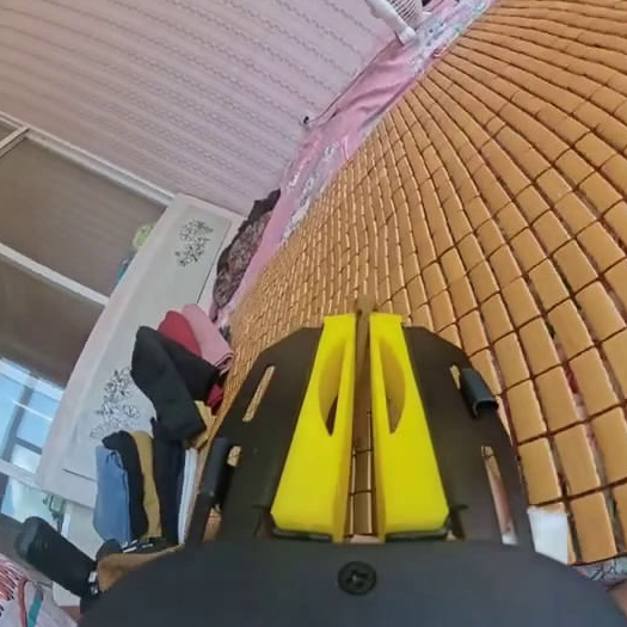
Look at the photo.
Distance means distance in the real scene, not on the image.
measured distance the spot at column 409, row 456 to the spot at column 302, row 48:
1.9 m
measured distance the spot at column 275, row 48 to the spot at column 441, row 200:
1.6 m
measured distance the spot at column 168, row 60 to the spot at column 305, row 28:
0.8 m
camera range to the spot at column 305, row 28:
1.3 m
